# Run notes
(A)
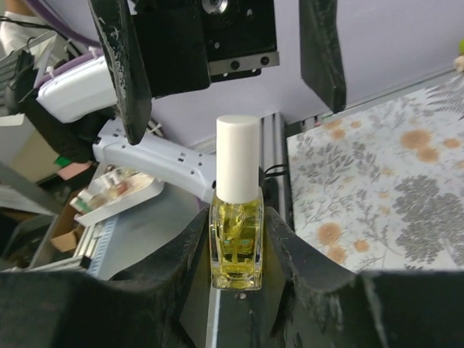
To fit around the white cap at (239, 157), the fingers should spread 1.6 cm.
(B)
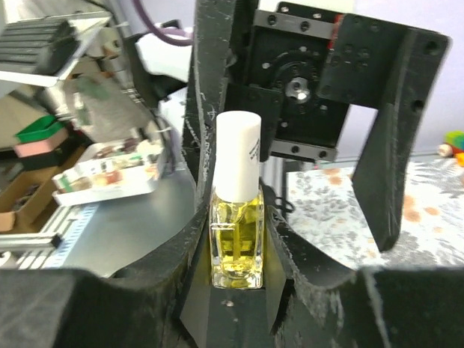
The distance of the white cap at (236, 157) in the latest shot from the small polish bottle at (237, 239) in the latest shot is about 3.1 cm.
